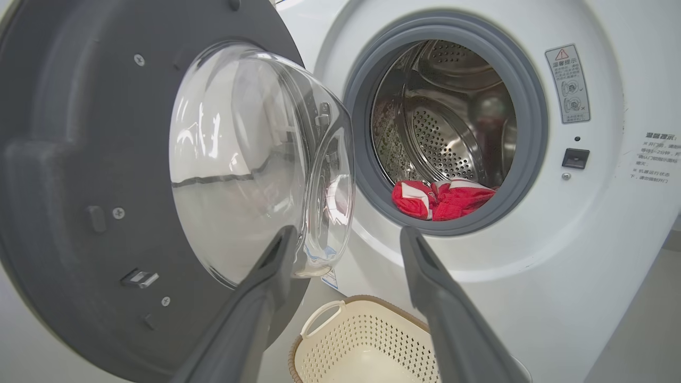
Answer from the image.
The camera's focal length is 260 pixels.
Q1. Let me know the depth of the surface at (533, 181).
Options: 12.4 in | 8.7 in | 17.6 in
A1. 12.4 in

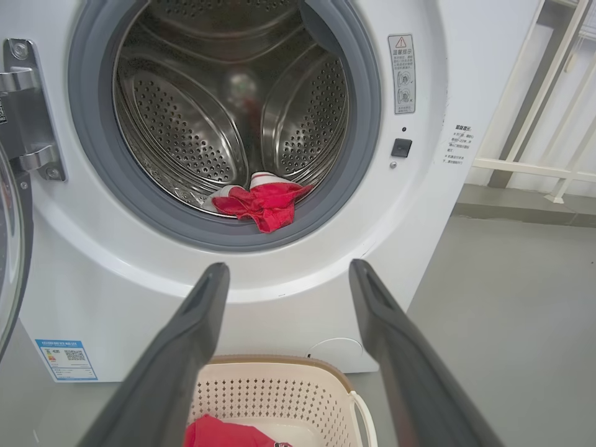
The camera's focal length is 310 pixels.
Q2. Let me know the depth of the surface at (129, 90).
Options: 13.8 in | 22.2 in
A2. 22.2 in

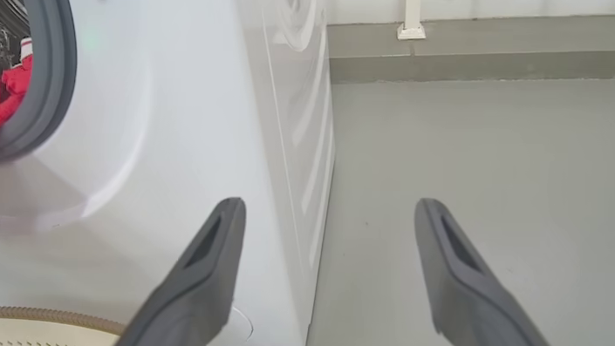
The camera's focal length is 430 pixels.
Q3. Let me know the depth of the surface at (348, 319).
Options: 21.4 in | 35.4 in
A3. 21.4 in

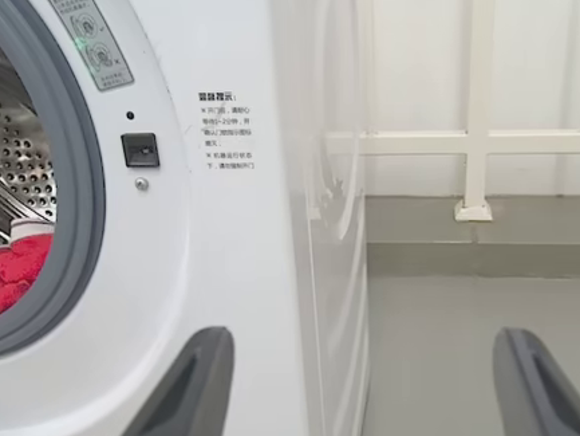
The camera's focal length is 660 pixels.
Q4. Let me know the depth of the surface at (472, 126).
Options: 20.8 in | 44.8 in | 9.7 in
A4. 44.8 in

